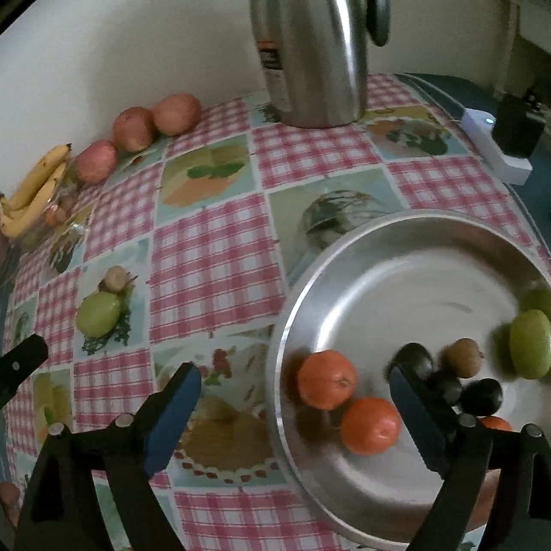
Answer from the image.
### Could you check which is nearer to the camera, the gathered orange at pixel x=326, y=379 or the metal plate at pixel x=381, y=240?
The gathered orange

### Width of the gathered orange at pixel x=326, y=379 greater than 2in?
No

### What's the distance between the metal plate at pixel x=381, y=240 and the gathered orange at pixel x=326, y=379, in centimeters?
9.9cm

